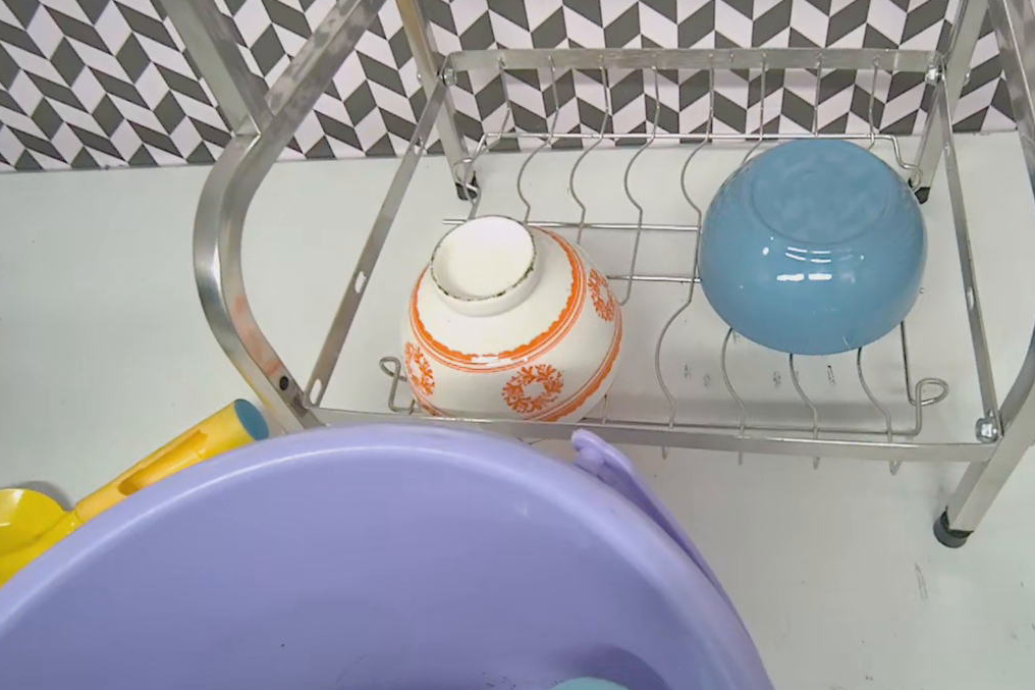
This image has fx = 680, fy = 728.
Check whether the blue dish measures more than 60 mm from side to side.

Yes

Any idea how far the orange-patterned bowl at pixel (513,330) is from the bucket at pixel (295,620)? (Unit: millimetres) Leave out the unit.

139

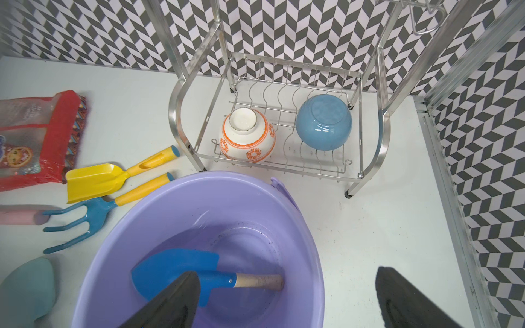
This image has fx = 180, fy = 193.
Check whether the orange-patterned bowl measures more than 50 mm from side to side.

Yes

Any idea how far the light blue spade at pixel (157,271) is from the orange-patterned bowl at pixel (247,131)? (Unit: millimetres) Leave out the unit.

215

